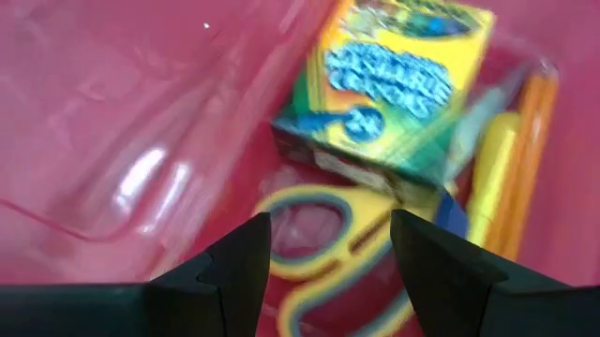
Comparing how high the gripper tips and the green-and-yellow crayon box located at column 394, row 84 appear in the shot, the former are lower.
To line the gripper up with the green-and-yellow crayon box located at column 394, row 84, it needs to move 2.8 centimetres to the right.
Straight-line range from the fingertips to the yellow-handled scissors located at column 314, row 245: 3.0 centimetres.
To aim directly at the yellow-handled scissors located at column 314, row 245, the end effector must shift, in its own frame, down.
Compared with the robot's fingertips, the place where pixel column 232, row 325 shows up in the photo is lower.
